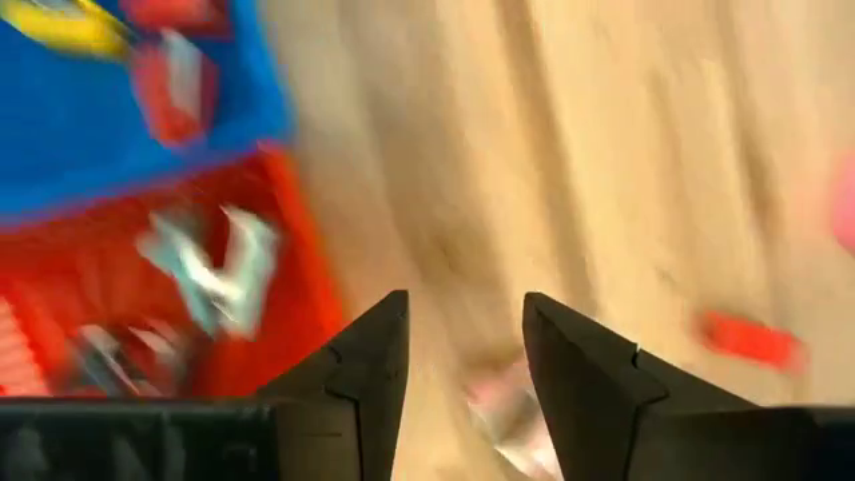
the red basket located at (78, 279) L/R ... left
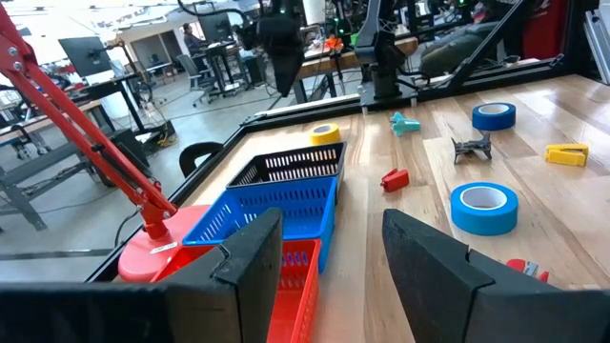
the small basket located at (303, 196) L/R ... left
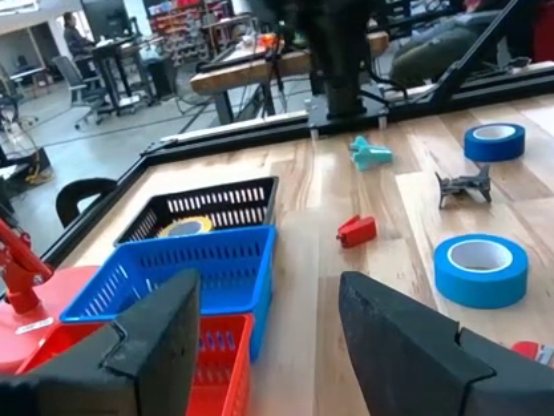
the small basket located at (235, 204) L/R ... left
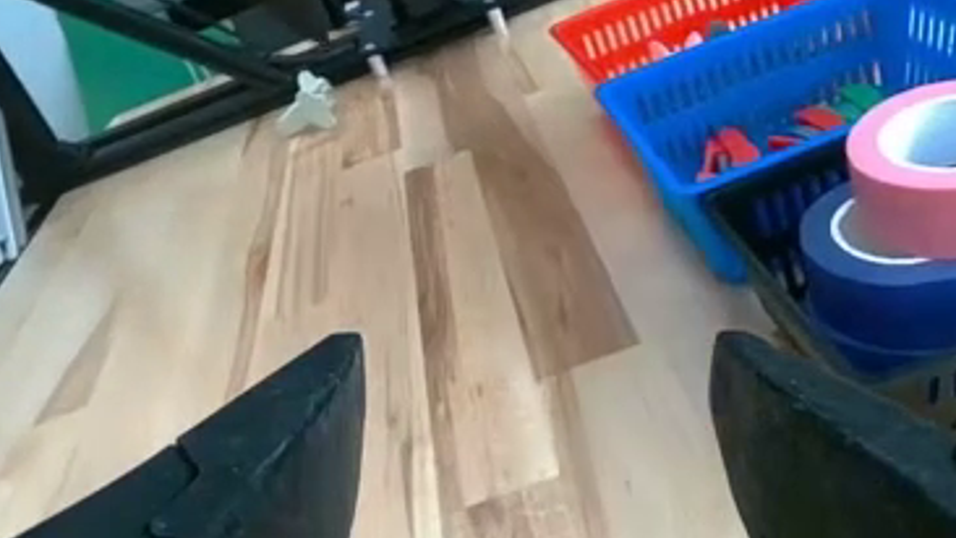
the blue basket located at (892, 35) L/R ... right
